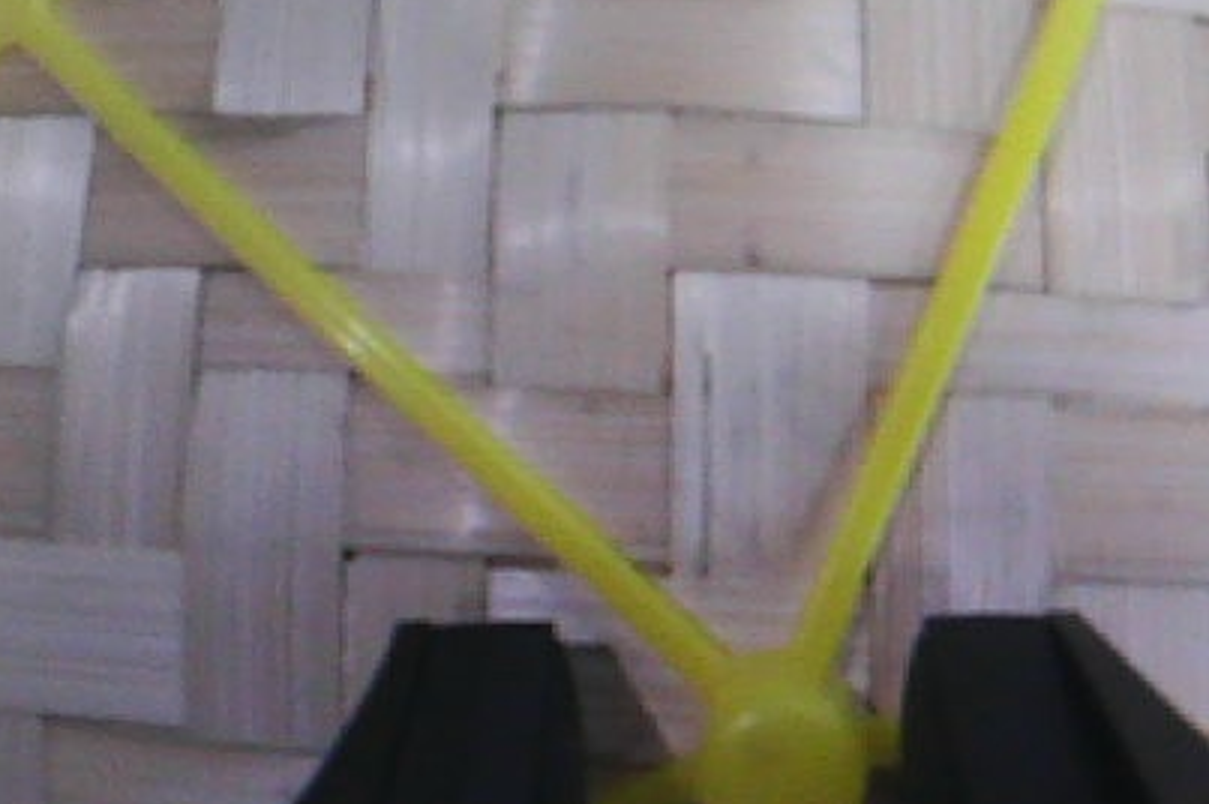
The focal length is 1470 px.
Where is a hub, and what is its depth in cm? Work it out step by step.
Pixel: (781, 760)
Edge pixels: (710, 737), (866, 783)
Apparent size = √((866 − 710)² + (783 − 737)²) = 163 px
Actual size ≈ 1.3 cm
Depth = focal length × actual size ÷ apparent size = 1470 × 1.3 ÷ 163 = 11.7 cm
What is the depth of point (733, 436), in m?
0.13
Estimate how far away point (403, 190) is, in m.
0.14
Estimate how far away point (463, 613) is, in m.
0.13
